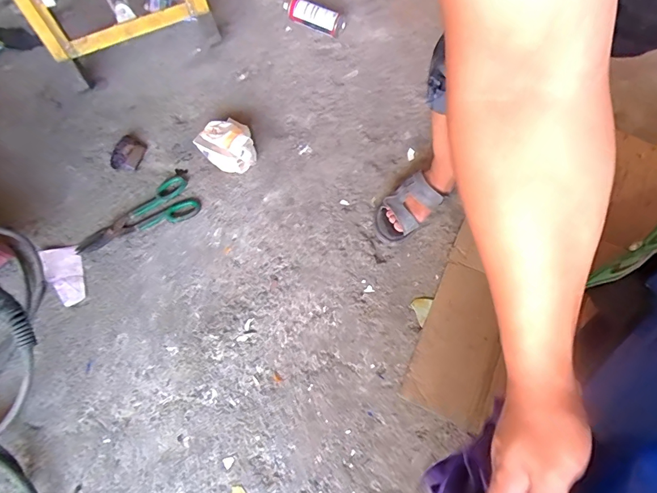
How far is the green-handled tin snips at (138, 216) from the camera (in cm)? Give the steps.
Edge pixels: (76, 252), (186, 170)
Real span ~ 33.2 cm
Span in the image = sqrt((186 - 76)**2 + (252 - 170)**2) = 137 px
Focal length ~ 390 px
Distance from the camera = focal length * real span / span in the image = 390 * 33.2 / 137 = 94.5 cm
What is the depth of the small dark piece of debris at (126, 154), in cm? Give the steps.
Edge pixels: (134, 134), (116, 170)
Real span ~ 10.2 cm
Span in the image = sqrt((134 - 116)**2 + (170 - 134)**2) = 40 px
Distance from the camera = focal length * real span / span in the image = 390 * 10.2 / 40 = 99.4 cm
